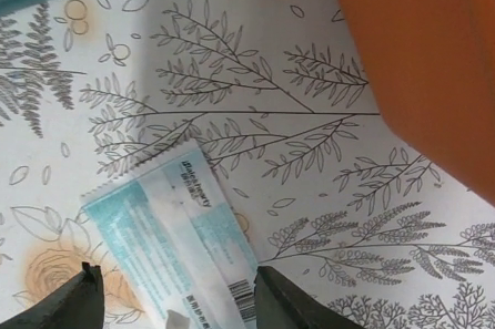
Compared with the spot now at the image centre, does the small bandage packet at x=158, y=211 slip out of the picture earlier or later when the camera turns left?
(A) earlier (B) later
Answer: B
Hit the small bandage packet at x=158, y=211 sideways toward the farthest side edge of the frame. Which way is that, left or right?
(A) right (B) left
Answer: A
